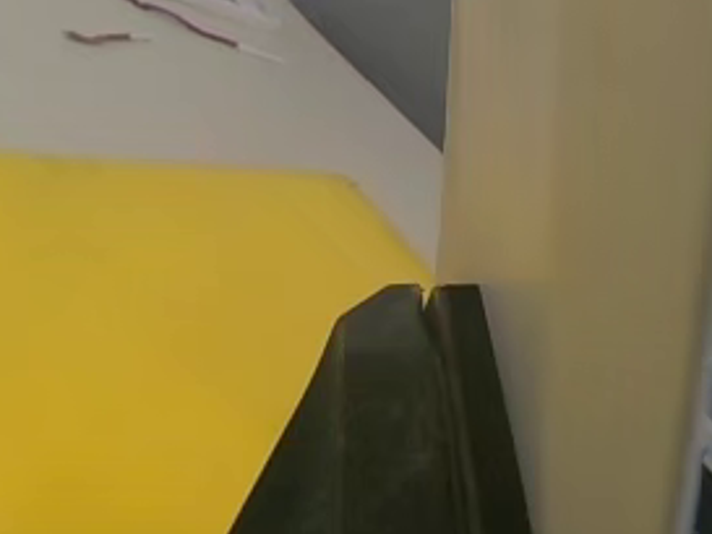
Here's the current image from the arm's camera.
distance camera to the point at (423, 470) (cm): 6
the point at (486, 293) depth (cm): 8
viewer distance to the point at (376, 92) (cm): 85
the point at (389, 303) z-depth (cm): 8
